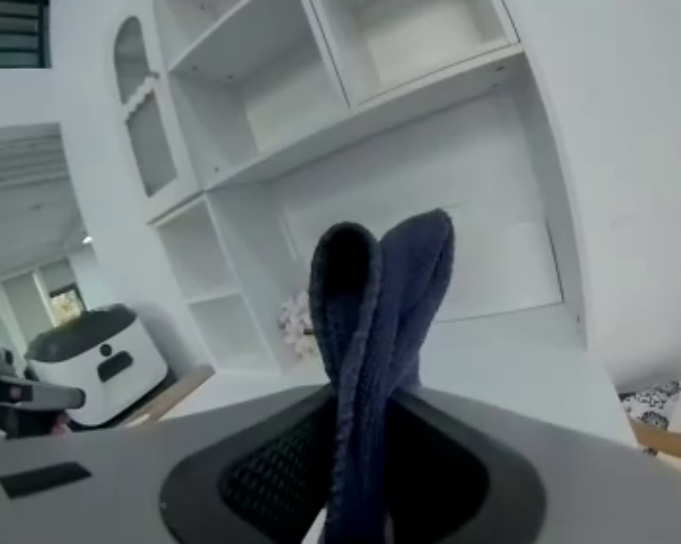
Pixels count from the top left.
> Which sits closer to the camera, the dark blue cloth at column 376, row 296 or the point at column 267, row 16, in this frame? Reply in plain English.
In the depth comparison of the dark blue cloth at column 376, row 296 and the point at column 267, row 16, the closer one is the dark blue cloth at column 376, row 296.
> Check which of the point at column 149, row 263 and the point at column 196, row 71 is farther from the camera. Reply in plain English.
Of the pair the point at column 149, row 263 and the point at column 196, row 71, the one farther out is the point at column 149, row 263.
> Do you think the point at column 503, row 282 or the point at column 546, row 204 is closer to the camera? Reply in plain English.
The point at column 503, row 282 and the point at column 546, row 204 differ in depth, and the closer of them is the point at column 546, row 204.
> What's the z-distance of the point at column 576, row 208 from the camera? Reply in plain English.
Seen from the camera, the point at column 576, row 208 lies at a depth of 35.7 cm.
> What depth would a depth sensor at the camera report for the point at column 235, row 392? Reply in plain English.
By my estimate, the point at column 235, row 392 is 75.7 cm from the camera.
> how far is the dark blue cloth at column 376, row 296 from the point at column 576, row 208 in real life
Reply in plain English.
The vector from the point at column 576, row 208 to the dark blue cloth at column 376, row 296 has a length of 44.5 cm.
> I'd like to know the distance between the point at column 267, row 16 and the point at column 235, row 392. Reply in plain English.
A string stretched from the point at column 267, row 16 to the point at column 235, row 392 would measure 91.5 cm.
